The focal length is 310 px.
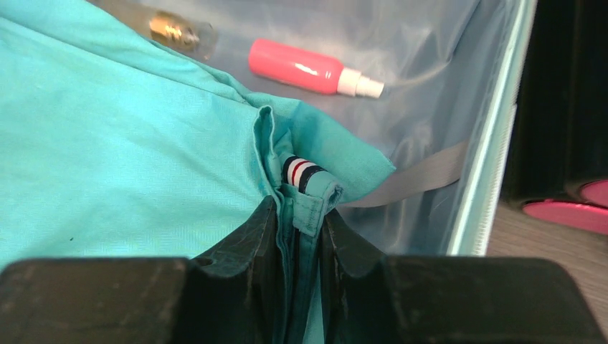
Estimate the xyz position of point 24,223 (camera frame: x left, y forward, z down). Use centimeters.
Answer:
(15.4, 16.8, 2.8)

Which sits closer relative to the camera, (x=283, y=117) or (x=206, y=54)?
(x=283, y=117)

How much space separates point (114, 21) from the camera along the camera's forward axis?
0.178 m

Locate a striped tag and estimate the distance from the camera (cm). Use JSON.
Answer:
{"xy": [301, 173], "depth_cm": 13.0}

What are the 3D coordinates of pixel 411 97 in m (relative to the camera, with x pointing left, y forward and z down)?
(-0.093, 0.272, -0.067)

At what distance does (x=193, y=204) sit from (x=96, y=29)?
11.8cm

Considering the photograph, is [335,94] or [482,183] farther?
[335,94]

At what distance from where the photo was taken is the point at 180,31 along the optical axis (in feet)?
0.985

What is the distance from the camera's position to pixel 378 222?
0.724 feet

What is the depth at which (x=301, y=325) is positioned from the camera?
0.119 metres

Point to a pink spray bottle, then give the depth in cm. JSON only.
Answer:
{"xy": [301, 68], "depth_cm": 27.8}

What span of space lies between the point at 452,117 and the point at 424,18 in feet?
0.338

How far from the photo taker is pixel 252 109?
0.154m

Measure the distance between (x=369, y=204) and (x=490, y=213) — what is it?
8.7 centimetres

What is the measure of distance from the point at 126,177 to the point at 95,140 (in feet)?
0.096

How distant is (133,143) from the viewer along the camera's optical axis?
16.9 centimetres

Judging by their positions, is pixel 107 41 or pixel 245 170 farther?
pixel 107 41

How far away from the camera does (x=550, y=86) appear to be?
21.9 centimetres

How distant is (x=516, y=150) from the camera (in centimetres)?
24.5
